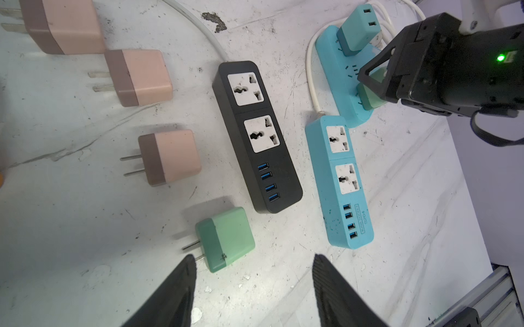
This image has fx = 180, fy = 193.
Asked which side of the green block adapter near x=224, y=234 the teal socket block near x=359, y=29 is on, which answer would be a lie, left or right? Left.
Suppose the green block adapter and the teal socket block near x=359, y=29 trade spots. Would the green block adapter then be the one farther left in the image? No.
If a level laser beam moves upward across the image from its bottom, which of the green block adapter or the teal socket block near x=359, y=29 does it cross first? The green block adapter.
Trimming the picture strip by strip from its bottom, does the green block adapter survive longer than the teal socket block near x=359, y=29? No.
